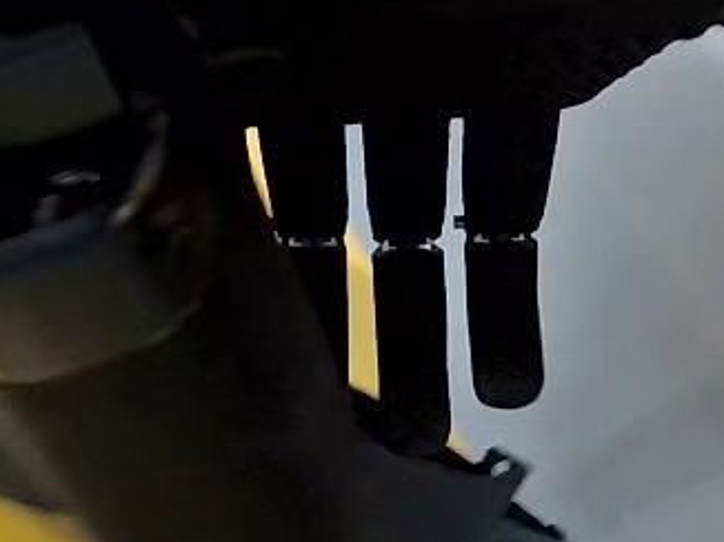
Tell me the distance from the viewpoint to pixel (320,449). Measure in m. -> Roughly 0.079 m.
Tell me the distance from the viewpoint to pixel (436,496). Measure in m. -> Roughly 0.113 m.
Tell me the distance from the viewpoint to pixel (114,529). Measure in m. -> Roughly 0.071 m.
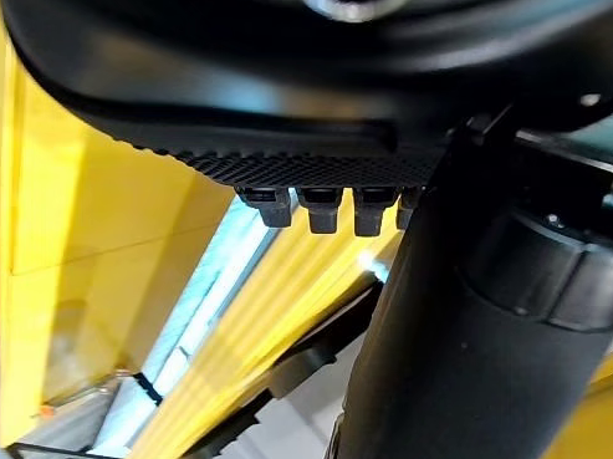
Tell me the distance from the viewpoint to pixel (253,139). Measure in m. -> Roughly 0.068 m.
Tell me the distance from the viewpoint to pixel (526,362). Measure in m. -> Roughly 0.050 m.
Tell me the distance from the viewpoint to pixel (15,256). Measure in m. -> Roughly 0.611 m.
